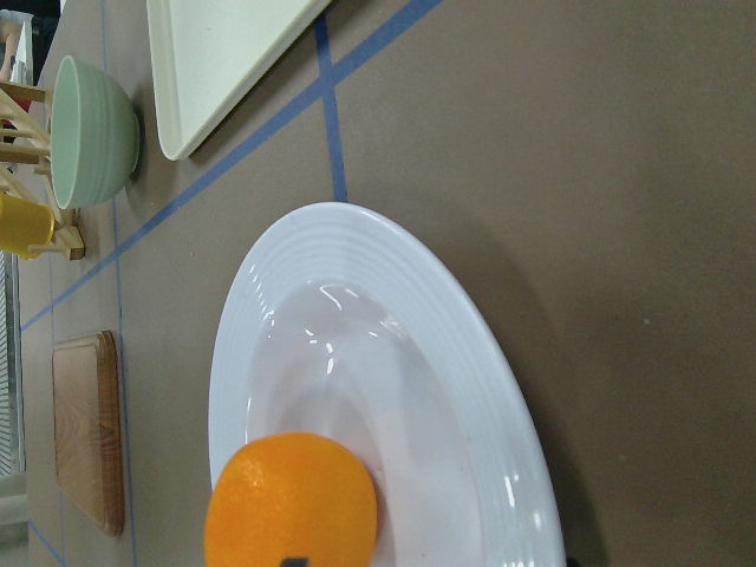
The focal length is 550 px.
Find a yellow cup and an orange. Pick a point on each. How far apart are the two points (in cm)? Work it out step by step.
Yellow cup: pixel (27, 223), depth ≈ 67.0 cm
Orange: pixel (292, 499), depth ≈ 20.3 cm
Gap across the image ≈ 42.8 cm
Depth gap = 67.0 - 20.3 = 46.7 cm
Straight-line distance = √(gap across the image² + depth gap²) = √(42.8² + 46.7²) = 63.3 cm
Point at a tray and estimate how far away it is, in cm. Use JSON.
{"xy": [214, 47], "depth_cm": 36.8}
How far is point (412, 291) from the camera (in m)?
0.18
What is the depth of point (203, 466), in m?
0.40
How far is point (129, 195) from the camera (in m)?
0.54
